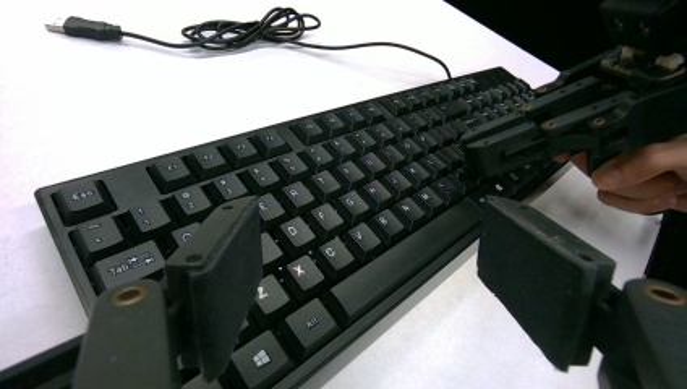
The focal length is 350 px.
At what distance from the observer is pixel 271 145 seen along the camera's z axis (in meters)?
0.201

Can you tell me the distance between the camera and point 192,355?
0.227 ft

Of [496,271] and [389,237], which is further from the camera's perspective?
[389,237]

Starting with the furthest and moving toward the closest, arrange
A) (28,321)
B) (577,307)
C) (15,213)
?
(15,213)
(28,321)
(577,307)

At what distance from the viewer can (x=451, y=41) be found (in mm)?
468

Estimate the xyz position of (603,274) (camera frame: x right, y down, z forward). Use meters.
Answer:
(0.048, 0.015, 0.065)

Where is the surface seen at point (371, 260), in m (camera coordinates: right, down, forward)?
(0.014, 0.033, 0.179)

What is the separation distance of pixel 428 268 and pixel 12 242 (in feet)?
0.626

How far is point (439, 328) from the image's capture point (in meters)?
0.180

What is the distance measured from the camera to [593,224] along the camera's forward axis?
28.2 centimetres

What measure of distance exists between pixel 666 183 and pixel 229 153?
25.8 cm

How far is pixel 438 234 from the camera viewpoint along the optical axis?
0.198 m

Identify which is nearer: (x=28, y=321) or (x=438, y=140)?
(x=28, y=321)

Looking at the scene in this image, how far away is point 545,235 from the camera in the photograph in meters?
0.076

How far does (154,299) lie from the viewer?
0.210 ft

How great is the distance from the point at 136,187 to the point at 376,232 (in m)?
0.119

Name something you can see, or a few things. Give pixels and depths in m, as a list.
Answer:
- keyboard [324, 187]: 0.192 m

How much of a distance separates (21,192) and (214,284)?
0.527ft
